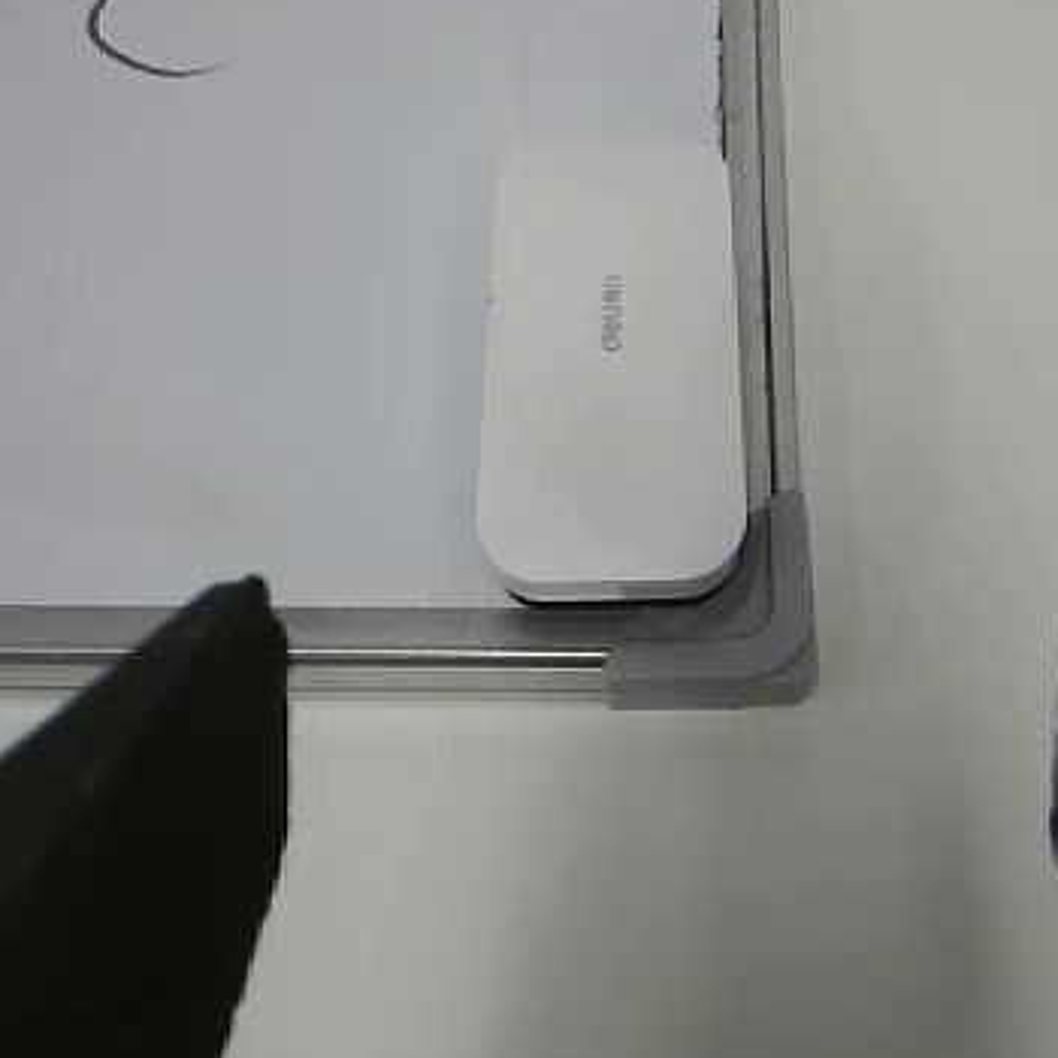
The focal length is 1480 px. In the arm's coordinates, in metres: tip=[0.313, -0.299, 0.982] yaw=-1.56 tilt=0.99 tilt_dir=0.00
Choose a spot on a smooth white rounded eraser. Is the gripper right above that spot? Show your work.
Smooth white rounded eraser: at (609, 373)
Where the gripper would land: (635, 1039)
Offset right in the image ≈ -0.005 m
Offset up in the image ≈ 0.139 m
Image right, in the arm's axes = (cos(yaw), sin(yaw)) = (cos(-1.56), sin(-1.56)) = (0.011, -1.000)
Image up, in the arm's axes = (-sin(yaw), cos(yaw)) = (1.000, 0.011)
Move = offset right * image right + offset up * image up = -0.005 * (0.011, -1.000) + 0.139 * (1.000, 0.011) = (0.139, 0.007) m
Target = tip + move = (0.313, -0.299) + (0.139, 0.007) = (0.452, -0.292) m
Length of the move = sqrt(0.139^2 + 0.007^2) = 0.139 m
Lined up (within 0.02 m)? 0.139 >= 0.02, so no
